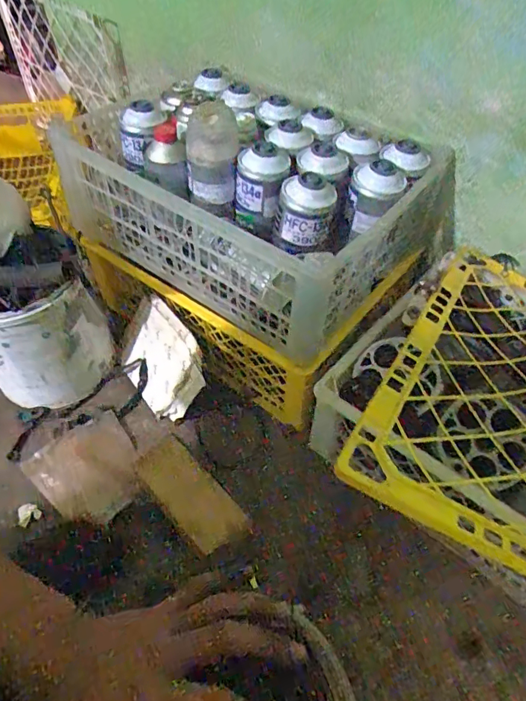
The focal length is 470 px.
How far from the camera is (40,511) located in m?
0.586

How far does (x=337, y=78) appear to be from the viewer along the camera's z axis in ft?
2.377

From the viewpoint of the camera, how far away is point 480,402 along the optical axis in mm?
480

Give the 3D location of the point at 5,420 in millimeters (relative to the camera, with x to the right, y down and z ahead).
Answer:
(-370, 101, 679)

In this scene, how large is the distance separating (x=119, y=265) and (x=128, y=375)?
16.0 cm

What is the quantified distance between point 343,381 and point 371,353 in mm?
46

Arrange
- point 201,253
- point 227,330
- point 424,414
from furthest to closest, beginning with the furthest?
point 227,330 > point 201,253 > point 424,414

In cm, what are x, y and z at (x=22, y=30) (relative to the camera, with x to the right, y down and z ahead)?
(-50.8, -67.6, 100.0)

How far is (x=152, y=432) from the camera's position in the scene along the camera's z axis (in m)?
0.650

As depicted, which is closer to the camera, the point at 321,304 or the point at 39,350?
the point at 321,304

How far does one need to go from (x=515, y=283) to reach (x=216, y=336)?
40.1 centimetres

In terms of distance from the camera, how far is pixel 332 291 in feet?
1.729

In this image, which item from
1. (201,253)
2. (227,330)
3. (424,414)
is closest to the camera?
(424,414)

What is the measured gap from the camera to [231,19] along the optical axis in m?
0.511

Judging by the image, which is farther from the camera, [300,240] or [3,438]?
[3,438]

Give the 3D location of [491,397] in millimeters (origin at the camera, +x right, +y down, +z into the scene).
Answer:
(231, 48, 477)

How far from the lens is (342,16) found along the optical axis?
602mm

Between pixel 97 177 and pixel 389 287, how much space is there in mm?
405

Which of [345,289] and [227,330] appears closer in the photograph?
[345,289]

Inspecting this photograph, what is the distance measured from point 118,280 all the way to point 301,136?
32.5cm

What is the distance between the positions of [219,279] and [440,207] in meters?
0.298

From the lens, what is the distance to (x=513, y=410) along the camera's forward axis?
47.0 cm

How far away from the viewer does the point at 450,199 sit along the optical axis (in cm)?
60.9
